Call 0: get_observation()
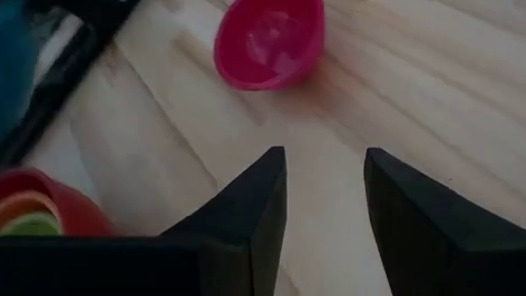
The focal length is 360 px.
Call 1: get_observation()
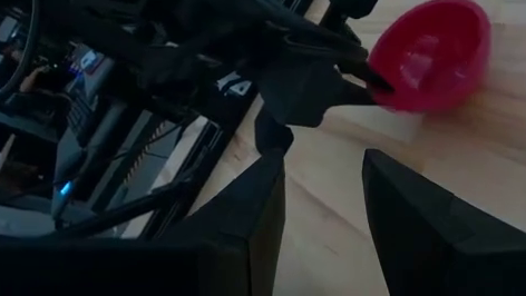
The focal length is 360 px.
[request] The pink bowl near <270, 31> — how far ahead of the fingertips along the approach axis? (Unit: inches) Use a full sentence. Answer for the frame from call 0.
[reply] Measured along the approach axis, the fingertips are short of the pink bowl near <270, 31> by 10.3 in.
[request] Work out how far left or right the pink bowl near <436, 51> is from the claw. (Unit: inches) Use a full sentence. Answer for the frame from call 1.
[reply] With respect to the gripper tips, the lateral displacement of the pink bowl near <436, 51> is 4.8 in right.
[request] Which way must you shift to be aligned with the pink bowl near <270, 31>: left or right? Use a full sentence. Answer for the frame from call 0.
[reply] The side of the gripper that the pink bowl near <270, 31> is on is the left.
